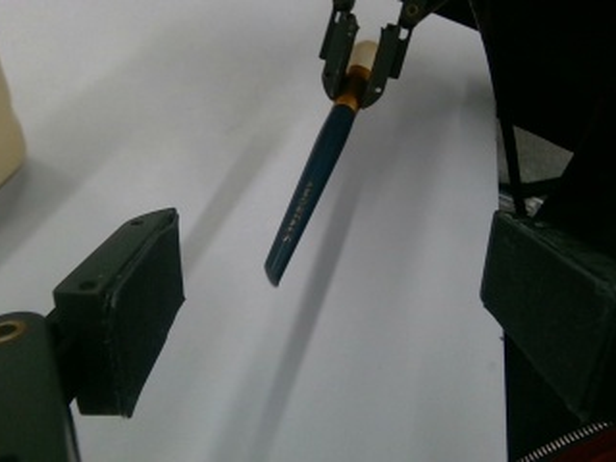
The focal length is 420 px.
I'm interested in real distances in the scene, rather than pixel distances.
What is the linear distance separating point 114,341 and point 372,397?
165 mm

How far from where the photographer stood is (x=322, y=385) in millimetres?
202

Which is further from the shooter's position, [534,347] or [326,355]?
[326,355]

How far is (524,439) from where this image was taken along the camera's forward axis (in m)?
0.220

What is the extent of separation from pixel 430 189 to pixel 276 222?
0.125 metres

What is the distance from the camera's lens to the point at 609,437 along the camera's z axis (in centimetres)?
20.8

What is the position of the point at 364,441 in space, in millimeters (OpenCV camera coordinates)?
(26, 97, 192)

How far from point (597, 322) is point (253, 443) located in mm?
151

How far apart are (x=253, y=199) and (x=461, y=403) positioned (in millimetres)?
162

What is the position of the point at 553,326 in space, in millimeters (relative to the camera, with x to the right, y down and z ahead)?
(46, 18, 80)

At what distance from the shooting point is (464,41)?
473 mm

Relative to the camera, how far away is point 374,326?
0.230 metres

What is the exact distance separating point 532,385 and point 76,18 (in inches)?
16.27

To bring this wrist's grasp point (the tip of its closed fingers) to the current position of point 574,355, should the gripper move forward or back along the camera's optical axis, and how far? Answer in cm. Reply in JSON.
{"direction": "back", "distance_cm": 3.7}

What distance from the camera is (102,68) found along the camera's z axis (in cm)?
29.7

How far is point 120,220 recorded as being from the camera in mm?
227

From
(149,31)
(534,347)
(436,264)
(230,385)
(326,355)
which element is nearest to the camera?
(534,347)

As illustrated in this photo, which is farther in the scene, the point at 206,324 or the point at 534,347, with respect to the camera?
the point at 206,324

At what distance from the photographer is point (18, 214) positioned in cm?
21.2

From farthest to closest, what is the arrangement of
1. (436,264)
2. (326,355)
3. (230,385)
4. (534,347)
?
(436,264) → (326,355) → (230,385) → (534,347)

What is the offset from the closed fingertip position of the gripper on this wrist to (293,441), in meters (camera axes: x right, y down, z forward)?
(-0.012, 0.091, 0.072)

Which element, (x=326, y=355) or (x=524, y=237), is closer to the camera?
(x=524, y=237)

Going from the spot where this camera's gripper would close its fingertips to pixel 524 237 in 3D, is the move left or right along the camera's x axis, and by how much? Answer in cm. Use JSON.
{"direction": "right", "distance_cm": 4.0}

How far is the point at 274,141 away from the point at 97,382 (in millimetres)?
247

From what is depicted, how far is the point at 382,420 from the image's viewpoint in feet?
0.656

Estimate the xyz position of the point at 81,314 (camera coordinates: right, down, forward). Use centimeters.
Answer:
(-3.6, 1.3, 6.5)

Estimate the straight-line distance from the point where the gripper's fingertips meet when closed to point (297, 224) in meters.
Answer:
0.069
